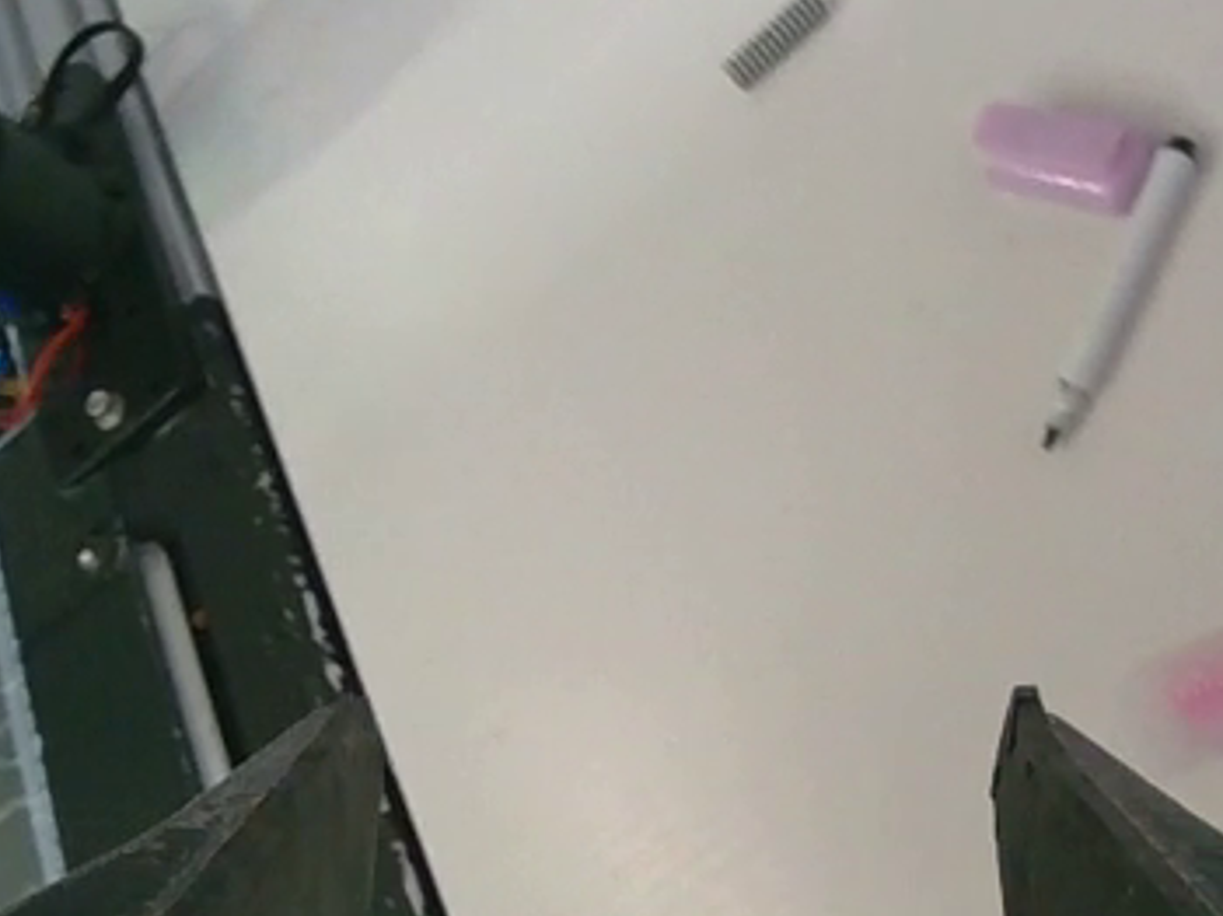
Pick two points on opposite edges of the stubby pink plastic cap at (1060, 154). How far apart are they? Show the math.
Actual size ≈ 4.5 cm
Edge pixels: (978, 137), (1145, 173)
Size in pixels = √((1145 - 978)² + (173 - 137)²) = 171 px
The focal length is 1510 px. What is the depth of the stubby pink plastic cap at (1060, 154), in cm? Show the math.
Depth = focal length · actual size / size in pixels = 1510 · 4.5 / 171 = 39.7 cm
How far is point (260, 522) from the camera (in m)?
0.502
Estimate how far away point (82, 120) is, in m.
0.607
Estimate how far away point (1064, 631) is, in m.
0.364
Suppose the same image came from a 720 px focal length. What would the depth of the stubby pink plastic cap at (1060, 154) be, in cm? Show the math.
Depth = focal length · actual size / size in pixels = 720 · 4.5 / 171 = 18.9 cm
